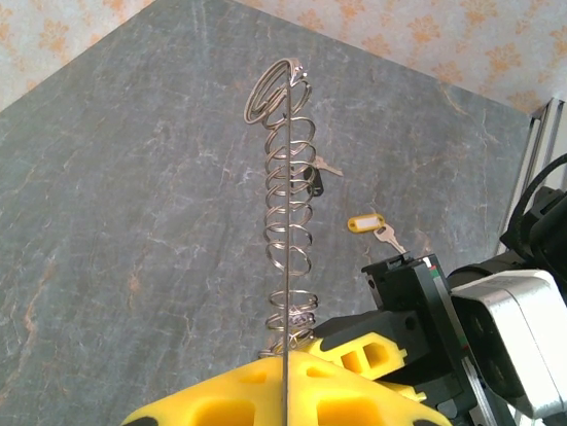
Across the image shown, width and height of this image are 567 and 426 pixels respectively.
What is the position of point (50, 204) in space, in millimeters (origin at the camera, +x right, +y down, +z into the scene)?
(-297, -11, 509)

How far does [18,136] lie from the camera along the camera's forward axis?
56.6cm

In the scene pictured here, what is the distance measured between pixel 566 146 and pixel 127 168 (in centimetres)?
66.1

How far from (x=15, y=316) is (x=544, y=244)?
1.602 ft

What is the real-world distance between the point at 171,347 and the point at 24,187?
297 millimetres

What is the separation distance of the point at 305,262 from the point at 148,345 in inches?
7.79

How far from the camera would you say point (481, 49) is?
0.696m

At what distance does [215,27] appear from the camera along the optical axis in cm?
74.0

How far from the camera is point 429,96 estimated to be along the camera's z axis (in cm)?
67.7

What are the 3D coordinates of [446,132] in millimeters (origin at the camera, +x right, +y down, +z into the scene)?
(252, -125, 632)

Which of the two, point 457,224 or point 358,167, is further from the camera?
point 358,167

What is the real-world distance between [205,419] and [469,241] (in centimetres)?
52.0

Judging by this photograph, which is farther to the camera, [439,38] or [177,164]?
[439,38]

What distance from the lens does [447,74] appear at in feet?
2.481

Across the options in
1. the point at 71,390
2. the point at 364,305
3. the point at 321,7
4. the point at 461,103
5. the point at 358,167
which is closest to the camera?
the point at 71,390

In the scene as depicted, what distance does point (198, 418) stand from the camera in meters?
0.068

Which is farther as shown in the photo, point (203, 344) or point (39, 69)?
point (39, 69)

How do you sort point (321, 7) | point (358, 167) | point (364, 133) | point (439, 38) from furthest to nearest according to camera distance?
point (321, 7)
point (439, 38)
point (364, 133)
point (358, 167)

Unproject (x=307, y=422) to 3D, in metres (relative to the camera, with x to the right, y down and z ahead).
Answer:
(0.004, 0.033, 0.063)

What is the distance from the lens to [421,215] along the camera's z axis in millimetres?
542

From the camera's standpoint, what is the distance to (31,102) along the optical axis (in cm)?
60.5

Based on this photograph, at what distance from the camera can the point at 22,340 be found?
41.6 cm

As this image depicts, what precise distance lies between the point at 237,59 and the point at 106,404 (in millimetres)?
553
